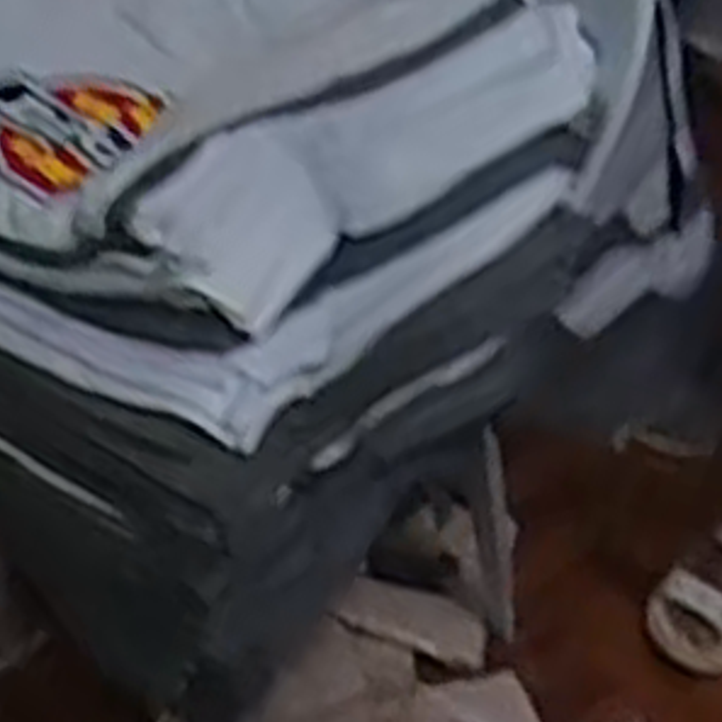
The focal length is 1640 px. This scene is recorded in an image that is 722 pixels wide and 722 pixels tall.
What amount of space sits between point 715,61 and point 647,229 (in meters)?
0.655

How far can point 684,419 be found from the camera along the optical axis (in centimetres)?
200.0

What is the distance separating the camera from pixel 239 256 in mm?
995

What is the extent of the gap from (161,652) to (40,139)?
15.05 inches

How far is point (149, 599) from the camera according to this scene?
1.116 meters

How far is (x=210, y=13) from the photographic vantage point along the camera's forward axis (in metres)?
1.243

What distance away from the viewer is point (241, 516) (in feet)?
3.367

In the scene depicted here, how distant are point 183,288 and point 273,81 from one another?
0.246 metres

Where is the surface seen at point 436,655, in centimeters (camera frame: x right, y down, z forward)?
(7.6, 30.0, 167.6)

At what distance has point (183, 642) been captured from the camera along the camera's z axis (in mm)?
1146

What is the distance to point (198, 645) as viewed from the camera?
1141mm

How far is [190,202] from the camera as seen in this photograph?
997mm

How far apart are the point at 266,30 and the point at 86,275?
0.255m

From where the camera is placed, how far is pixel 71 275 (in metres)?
1.086

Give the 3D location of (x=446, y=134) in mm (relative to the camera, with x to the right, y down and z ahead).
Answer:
(56, -151, 1115)

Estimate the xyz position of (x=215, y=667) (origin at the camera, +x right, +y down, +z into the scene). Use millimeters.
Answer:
(-105, 220, 1164)
